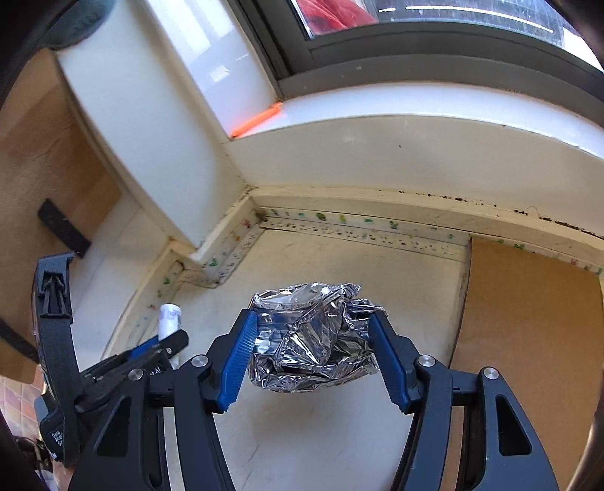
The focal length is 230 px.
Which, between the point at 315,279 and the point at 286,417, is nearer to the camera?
the point at 286,417

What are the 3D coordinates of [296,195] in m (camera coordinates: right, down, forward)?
(-0.015, -0.072, 0.288)

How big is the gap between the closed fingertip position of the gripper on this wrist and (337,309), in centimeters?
1.7

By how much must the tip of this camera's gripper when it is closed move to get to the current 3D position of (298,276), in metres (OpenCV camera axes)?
(-0.012, -0.011, 0.133)

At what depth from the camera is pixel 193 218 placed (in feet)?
0.89

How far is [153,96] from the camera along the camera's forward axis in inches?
7.18

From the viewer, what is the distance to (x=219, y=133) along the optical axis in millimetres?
265

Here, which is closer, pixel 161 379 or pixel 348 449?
pixel 161 379

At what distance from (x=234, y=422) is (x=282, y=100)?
438 mm

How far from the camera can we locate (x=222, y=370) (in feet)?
0.24

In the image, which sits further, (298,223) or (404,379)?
(298,223)

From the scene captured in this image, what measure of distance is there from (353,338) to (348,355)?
1.0 cm

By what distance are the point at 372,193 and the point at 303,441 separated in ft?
0.83

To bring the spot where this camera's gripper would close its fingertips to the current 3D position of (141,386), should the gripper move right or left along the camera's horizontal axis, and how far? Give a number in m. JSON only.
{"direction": "left", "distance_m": 0.060}

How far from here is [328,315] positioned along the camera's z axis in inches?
4.80

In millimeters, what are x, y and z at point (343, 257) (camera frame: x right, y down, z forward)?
(39, 5, 261)

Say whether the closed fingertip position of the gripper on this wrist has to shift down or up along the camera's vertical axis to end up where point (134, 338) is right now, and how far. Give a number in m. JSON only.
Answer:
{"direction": "down", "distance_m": 0.096}

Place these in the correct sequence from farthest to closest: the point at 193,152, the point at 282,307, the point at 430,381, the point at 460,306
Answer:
the point at 193,152 > the point at 460,306 > the point at 282,307 > the point at 430,381

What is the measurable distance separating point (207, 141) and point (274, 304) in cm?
24.4

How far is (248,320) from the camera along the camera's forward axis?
11.0cm

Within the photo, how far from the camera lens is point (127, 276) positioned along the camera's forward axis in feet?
0.89

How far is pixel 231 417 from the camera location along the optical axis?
0.18m

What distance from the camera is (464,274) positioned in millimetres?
196

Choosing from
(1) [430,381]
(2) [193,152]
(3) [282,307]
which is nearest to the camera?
(1) [430,381]

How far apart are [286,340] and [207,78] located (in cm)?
30.8

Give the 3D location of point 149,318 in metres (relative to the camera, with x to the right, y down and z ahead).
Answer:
(-0.250, 0.103, 0.299)
